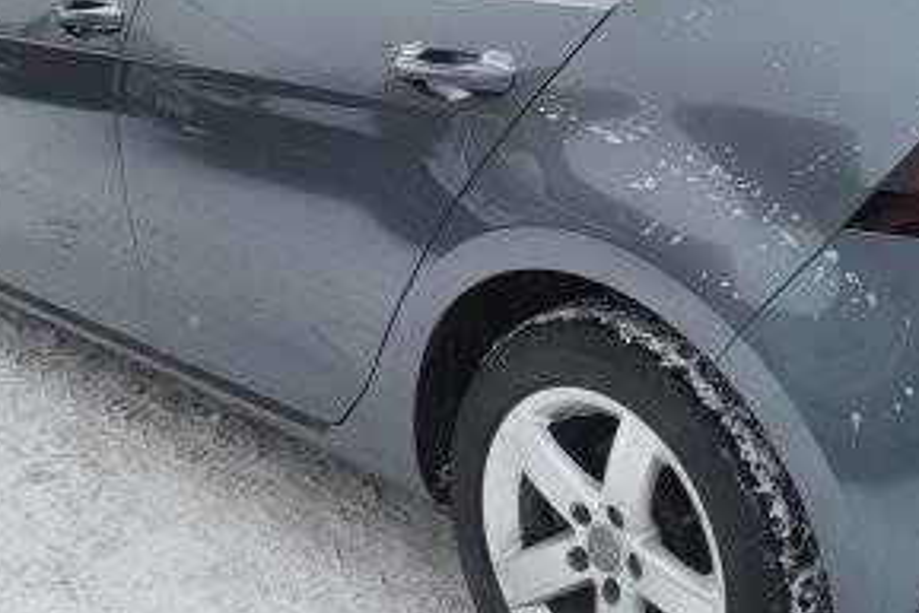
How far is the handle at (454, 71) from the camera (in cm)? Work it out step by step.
Opposite edges: (390, 67), (515, 79)
Physical span ≈ 15.7 cm
Span in the image = √((515 − 390)² + (79 − 67)²) = 126 px
Focal length ≈ 1530 px
Depth = focal length × physical span / span in the image = 1530 × 15.7 / 126 = 190.6 cm
